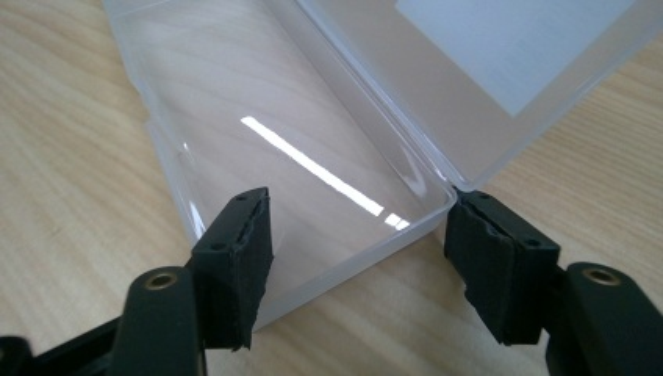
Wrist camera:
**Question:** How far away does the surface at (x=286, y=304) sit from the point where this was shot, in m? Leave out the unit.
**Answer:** 0.092

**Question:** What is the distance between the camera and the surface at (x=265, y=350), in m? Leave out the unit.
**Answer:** 0.096

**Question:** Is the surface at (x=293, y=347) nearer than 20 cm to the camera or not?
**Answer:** yep

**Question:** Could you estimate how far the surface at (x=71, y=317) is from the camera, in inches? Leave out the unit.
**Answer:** 4.0

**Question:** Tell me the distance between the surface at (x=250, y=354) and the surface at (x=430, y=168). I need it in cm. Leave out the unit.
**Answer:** 7.5

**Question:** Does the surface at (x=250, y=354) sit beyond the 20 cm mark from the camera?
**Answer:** nope

